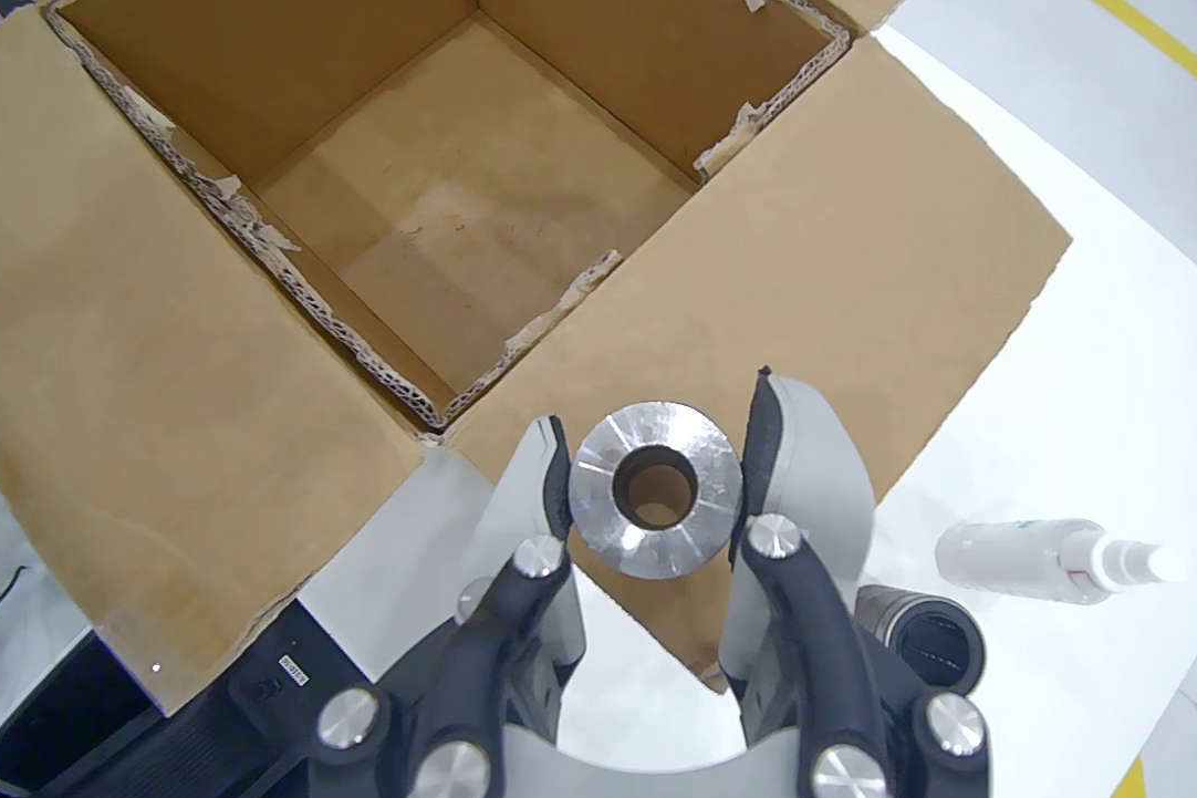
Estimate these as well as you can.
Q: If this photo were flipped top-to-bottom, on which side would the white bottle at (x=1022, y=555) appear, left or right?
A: Right.
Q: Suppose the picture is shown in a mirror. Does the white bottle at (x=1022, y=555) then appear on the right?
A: No.
